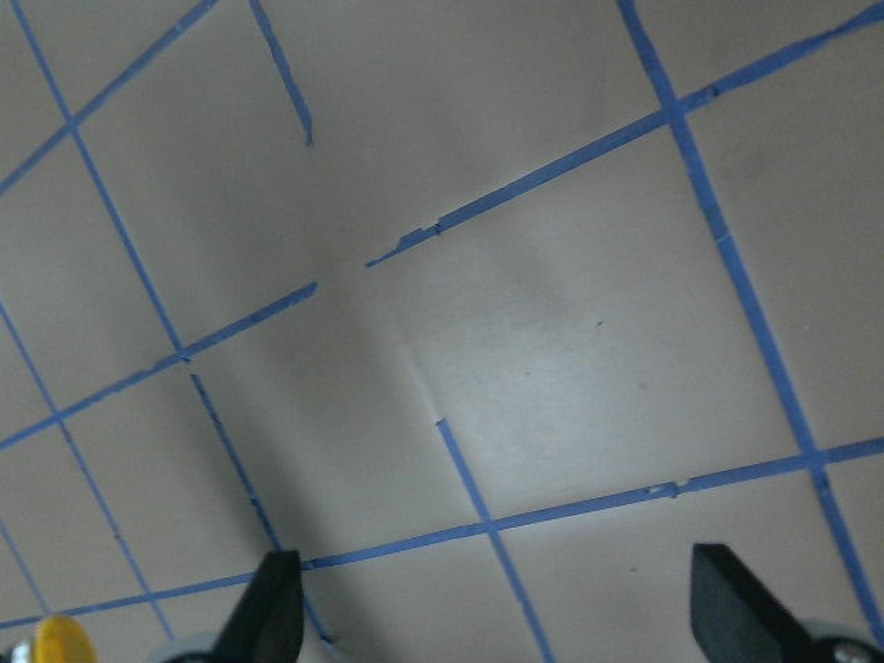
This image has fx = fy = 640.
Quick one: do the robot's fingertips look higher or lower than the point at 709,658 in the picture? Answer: higher
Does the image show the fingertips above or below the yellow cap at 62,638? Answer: above
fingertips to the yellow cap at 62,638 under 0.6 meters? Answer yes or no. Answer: yes
